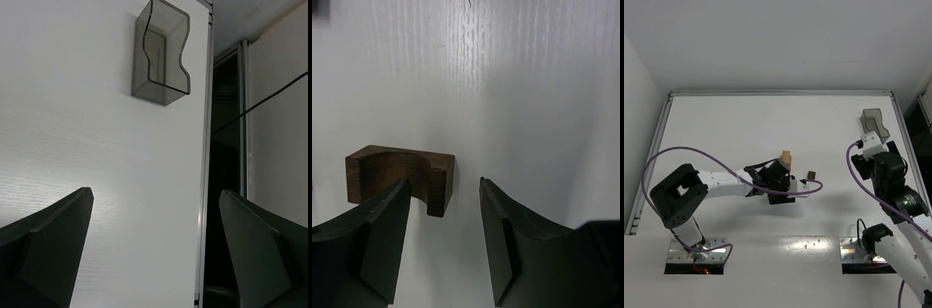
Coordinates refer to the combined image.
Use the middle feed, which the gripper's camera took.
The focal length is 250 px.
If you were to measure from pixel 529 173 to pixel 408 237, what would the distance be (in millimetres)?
100

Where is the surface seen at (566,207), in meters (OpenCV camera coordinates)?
(0.064, 0.034, 0.162)

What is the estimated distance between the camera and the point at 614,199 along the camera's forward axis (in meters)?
0.157

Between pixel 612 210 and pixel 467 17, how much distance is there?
14.4 cm

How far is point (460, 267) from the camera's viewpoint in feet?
0.609

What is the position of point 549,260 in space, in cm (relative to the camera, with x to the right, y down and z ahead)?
(1.6, 2.1, 4.9)

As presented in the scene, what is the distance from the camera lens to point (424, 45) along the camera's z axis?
0.477 feet

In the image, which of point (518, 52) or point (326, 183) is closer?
point (518, 52)

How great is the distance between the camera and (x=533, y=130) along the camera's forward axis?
0.497ft

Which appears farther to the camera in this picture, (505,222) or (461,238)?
(461,238)

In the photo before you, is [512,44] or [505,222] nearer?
[505,222]

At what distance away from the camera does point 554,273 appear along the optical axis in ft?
0.161

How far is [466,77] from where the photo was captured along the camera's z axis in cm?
14.8

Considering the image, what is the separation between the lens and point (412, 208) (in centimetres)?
17.7

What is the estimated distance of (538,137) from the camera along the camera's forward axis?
152 mm

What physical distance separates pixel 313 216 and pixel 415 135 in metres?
0.110

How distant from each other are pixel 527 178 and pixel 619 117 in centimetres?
6.2
